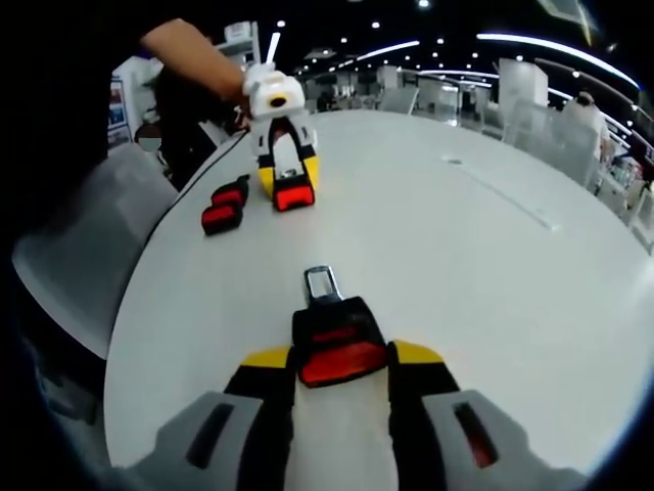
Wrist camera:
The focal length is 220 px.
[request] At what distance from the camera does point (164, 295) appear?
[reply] 6.8 inches.
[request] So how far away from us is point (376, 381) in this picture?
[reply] 4.4 inches.
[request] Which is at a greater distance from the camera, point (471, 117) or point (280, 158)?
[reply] Point (471, 117).
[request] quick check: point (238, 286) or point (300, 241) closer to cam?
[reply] Point (238, 286).
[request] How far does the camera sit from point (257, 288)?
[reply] 6.8 inches.
